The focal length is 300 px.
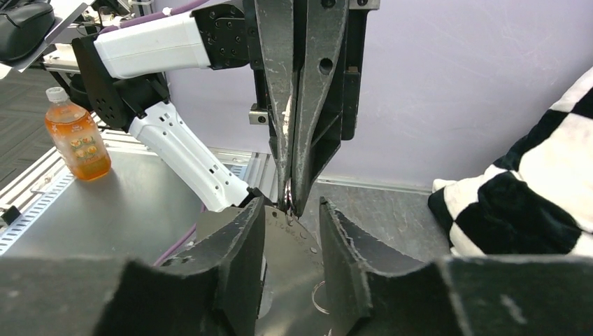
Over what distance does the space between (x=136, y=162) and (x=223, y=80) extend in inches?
11.81

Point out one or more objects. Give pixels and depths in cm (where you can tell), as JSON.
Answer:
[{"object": "small wire ring", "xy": [318, 297]}, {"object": "orange bottle", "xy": [75, 136], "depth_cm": 60.5}]

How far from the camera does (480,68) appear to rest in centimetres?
61.2

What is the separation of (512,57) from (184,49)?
61.9 cm

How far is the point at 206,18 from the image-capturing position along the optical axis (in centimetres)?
27.8

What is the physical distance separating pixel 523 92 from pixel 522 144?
143mm

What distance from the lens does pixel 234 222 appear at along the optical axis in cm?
10.7

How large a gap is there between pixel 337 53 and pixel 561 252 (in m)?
0.496

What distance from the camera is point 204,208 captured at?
64.0 cm

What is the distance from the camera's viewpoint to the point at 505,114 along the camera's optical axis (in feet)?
2.196

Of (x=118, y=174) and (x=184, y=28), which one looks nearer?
(x=184, y=28)

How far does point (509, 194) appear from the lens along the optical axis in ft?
1.641

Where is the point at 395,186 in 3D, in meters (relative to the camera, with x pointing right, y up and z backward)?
(0.256, -0.045, -0.771)

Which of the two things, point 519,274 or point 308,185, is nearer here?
point 519,274

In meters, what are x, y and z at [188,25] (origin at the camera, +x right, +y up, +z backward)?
(-0.105, 0.141, -0.295)

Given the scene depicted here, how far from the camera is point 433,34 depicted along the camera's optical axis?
1.899ft

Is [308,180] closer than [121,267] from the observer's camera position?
No

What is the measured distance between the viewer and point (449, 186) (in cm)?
64.1
